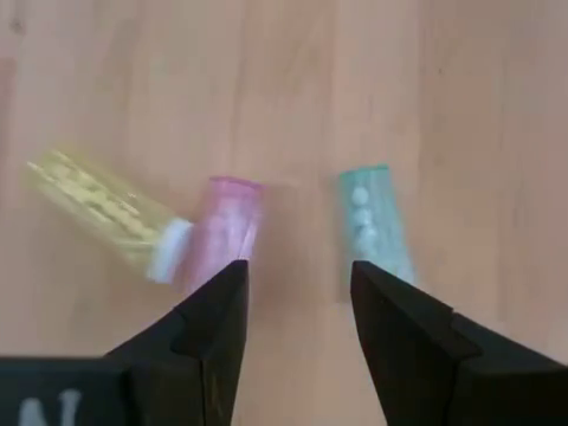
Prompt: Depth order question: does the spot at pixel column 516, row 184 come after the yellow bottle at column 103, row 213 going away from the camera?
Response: Yes.

